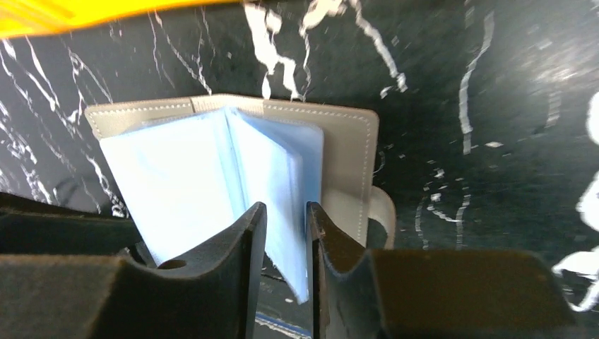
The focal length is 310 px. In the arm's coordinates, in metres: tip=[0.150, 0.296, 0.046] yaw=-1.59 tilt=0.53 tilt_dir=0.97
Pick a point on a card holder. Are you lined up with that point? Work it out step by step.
Card holder: at (354, 201)
Going straight down, the gripper lands at: (283, 208)
Error right in the picture ~ 0.028 m
Error up in the picture ~ -0.008 m (measured in the arm's xy plane; from this camera angle, the point appears above the landing spot)
Picture right, in the arm's axes = (cos(yaw), sin(yaw)) = (cos(-1.59), sin(-1.59)) = (-0.019, -1.000)
Picture up, in the arm's axes = (-sin(yaw), cos(yaw)) = (1.000, -0.019)
Move = error right * picture right + error up * picture up = 0.028 * (-0.019, -1.000) + (-0.008) * (1.000, -0.019) = (-0.009, -0.028) m
Goal = tip + move = (0.150, 0.296) + (-0.009, -0.028) = (0.141, 0.268) m
Length of the move = sqrt((-0.009)**2 + (-0.028)**2) = 0.029 m
Lined up (within 0.02 m)? 0.029 >= 0.02, so no
